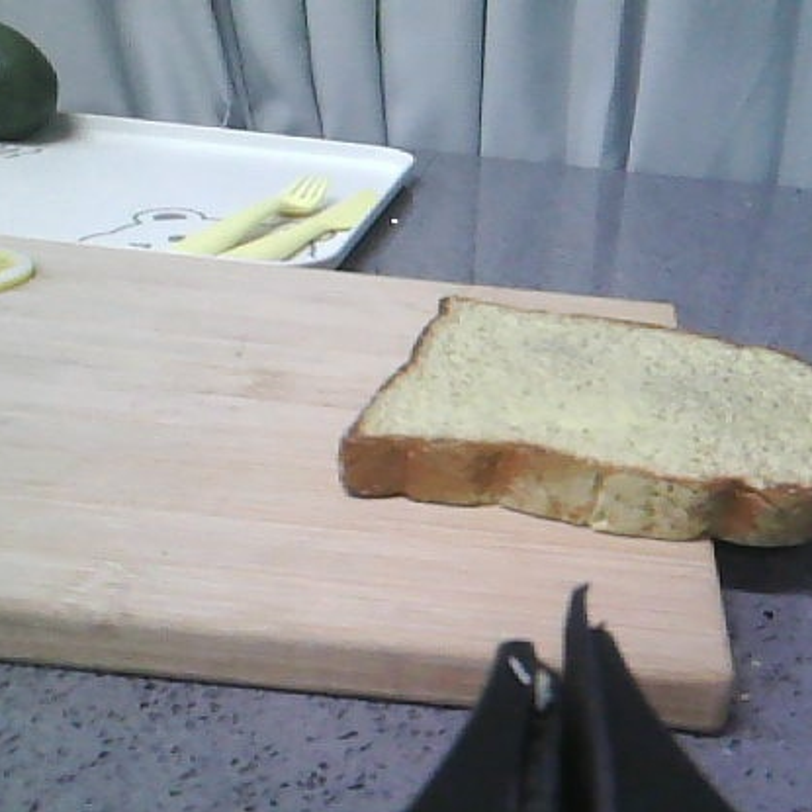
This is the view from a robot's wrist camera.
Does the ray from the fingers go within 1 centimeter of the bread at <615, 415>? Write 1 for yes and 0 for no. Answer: 0
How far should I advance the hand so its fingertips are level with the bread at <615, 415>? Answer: 16.6 centimeters
